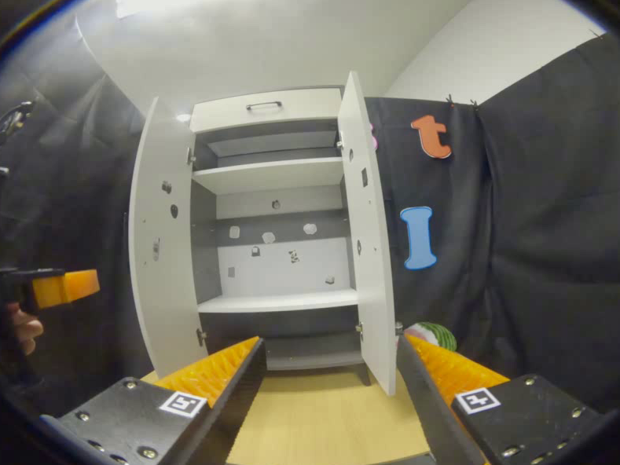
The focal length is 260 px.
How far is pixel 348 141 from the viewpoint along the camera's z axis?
23.79 inches

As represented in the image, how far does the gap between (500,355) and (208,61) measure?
9.644 ft

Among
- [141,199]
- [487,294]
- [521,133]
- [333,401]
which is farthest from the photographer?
[487,294]

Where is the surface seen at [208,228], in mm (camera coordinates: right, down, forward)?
(-372, -15, 871)

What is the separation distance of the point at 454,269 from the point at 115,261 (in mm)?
1632

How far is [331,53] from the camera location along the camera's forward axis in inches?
59.07

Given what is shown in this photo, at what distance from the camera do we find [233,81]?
5.592ft

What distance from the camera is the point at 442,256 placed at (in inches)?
39.80

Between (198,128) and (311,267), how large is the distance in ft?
2.29

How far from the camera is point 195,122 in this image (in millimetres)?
691

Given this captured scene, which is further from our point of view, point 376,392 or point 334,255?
point 334,255

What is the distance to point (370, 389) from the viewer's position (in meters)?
0.63

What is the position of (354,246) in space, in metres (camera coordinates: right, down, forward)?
(0.116, 0.040, 0.642)

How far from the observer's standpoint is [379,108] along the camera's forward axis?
1071 millimetres

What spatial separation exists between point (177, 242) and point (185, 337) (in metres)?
0.28

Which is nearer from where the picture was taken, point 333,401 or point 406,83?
point 333,401

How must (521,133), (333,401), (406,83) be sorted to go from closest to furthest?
(333,401), (521,133), (406,83)

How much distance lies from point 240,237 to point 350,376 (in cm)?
72.1

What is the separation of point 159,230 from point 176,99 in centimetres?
203.8

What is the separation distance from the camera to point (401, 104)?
3.468 ft

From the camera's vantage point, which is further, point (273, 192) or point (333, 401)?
point (273, 192)

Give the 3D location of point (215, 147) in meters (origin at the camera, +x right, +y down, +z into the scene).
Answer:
(-0.352, -0.354, 0.837)

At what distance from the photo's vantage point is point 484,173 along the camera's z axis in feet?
3.16
